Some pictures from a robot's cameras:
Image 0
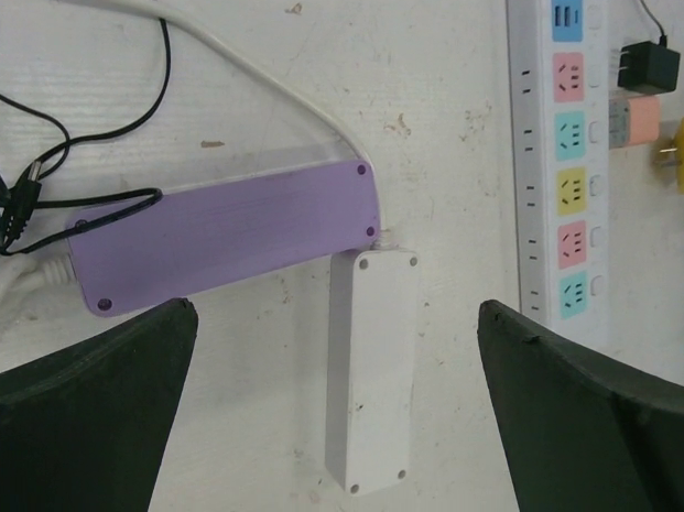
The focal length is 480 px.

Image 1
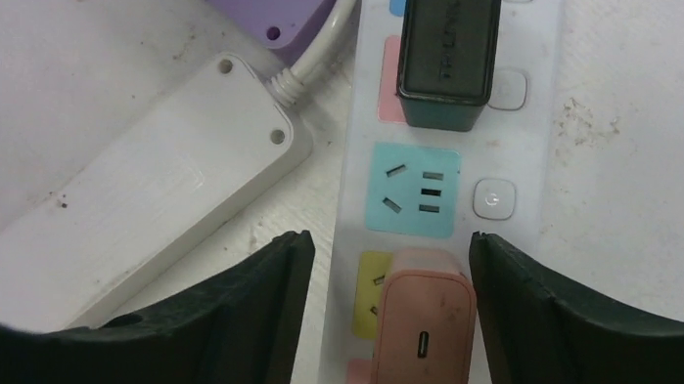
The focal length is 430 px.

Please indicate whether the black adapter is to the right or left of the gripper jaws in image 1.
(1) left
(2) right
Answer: (2) right
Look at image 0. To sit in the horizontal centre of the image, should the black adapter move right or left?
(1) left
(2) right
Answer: (1) left
